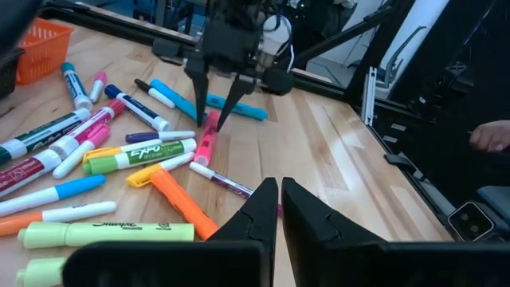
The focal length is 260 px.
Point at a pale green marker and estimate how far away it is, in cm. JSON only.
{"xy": [100, 166], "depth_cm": 24.7}
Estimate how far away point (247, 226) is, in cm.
6.6
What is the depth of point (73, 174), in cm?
24.5
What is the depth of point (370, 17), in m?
0.576
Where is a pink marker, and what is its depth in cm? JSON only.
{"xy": [205, 146], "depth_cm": 32.8}
